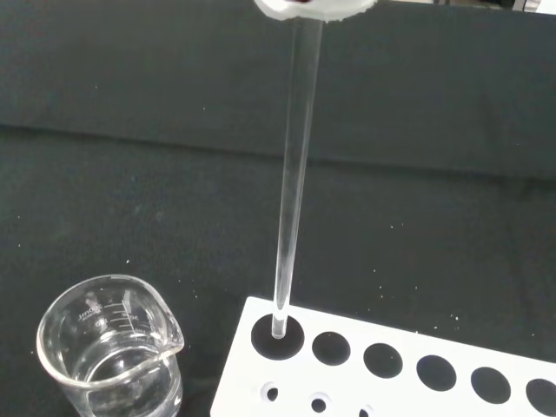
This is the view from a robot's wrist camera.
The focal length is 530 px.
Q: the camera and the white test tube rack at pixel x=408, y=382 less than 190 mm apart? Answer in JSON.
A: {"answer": false}
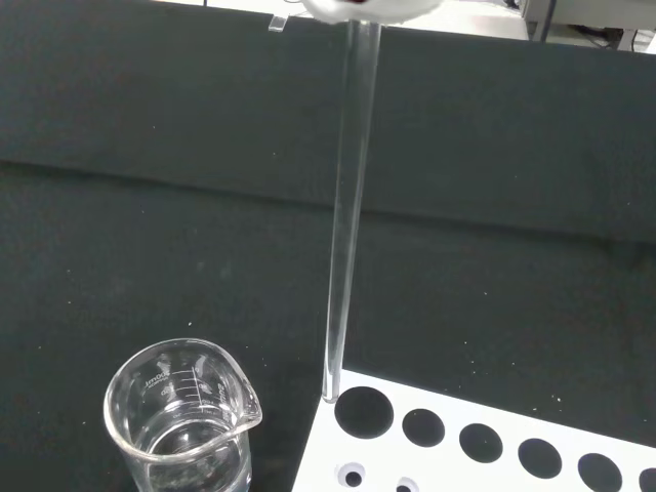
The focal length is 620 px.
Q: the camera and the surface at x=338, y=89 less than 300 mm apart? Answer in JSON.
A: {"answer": false}
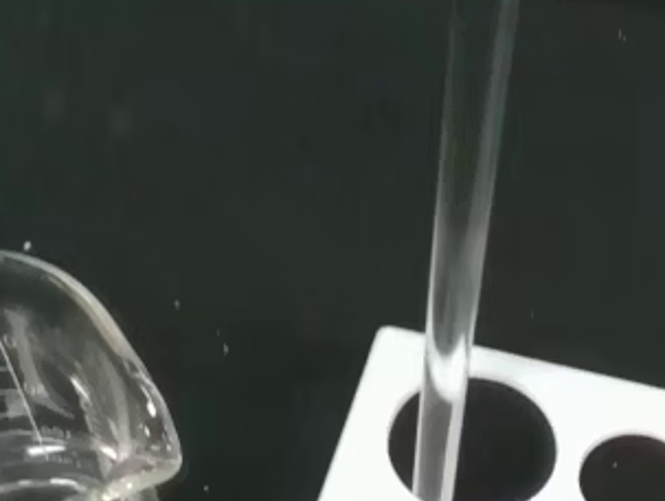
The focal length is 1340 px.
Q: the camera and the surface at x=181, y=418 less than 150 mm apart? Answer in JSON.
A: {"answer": false}
